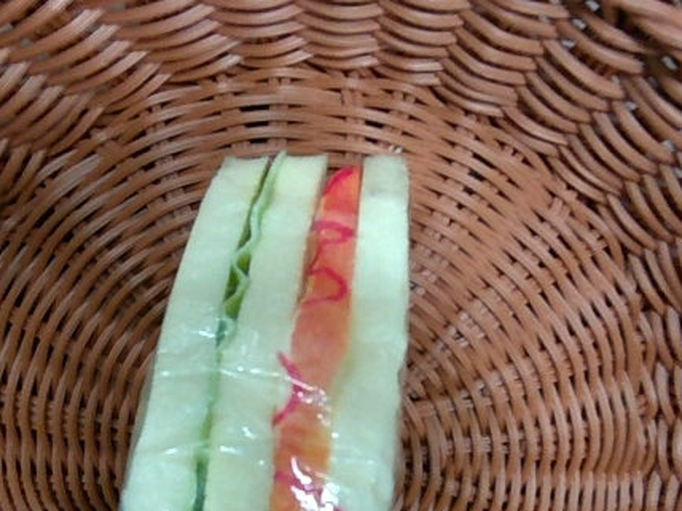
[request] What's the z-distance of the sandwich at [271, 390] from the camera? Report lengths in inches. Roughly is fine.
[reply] ~4 inches
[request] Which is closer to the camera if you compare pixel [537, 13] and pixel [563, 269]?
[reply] pixel [537, 13]
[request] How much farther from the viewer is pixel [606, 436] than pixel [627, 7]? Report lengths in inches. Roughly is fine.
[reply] ~2 inches
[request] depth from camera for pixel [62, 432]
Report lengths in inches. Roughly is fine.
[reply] ~7 inches
